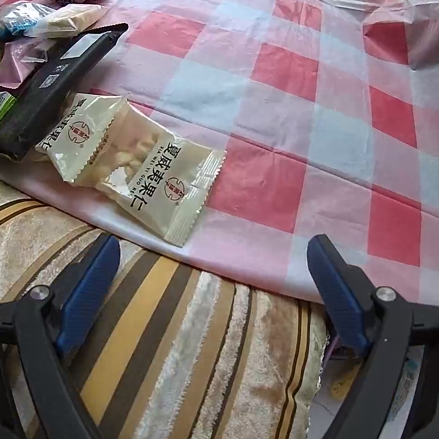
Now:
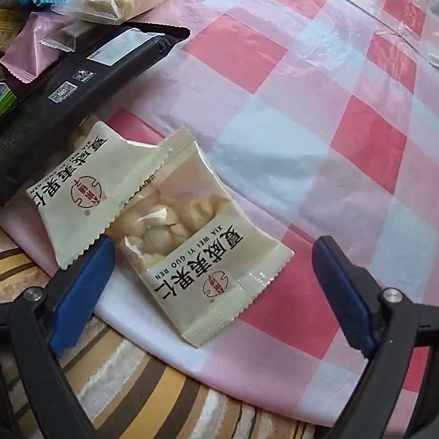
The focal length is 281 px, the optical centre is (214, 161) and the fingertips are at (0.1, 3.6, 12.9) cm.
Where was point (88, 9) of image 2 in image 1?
[53, 27]
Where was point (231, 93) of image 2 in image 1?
[168, 61]
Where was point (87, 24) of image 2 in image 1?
[52, 40]
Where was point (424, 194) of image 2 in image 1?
[347, 99]
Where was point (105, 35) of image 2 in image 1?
[67, 45]
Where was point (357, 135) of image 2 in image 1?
[272, 68]
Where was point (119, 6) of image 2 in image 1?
[74, 21]
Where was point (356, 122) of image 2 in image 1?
[270, 59]
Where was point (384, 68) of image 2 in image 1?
[290, 18]
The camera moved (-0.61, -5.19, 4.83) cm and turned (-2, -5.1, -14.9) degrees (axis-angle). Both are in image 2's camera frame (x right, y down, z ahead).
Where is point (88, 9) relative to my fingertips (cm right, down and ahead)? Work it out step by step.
In image 1: (53, 27)
Lens distortion: too large to triangulate
Depth by eye: about 14.1 cm
Right of the camera: about -7.7 cm
Down from the camera: about -9.3 cm
From the fingertips = (right, down, depth) - fingertips = (-7.7, -9.3, 14.1) - (0.1, 3.6, 12.9) = (-7.8, -12.9, 1.2) cm
Between the fingers? no
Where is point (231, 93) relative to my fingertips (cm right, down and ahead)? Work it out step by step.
In image 1: (168, 61)
Lens distortion: too large to triangulate
Depth by eye: about 16.3 cm
Right of the camera = (x - centre x) * depth / focal length = (231 - 214) * 16.3 / 281 = 1.0 cm
Down from the camera = (y - centre y) * depth / focal length = (93 - 161) * 16.3 / 281 = -3.9 cm
From the fingertips = (right, down, depth) - fingertips = (1.0, -3.9, 16.3) - (0.1, 3.6, 12.9) = (0.9, -7.5, 3.4) cm
Between the fingers? no
